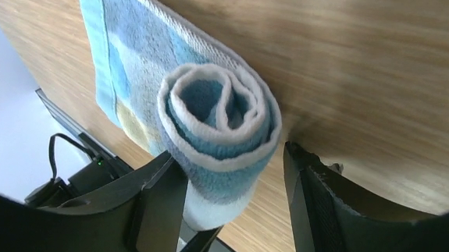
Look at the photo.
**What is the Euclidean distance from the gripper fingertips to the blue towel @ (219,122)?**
Approximately 39 mm.

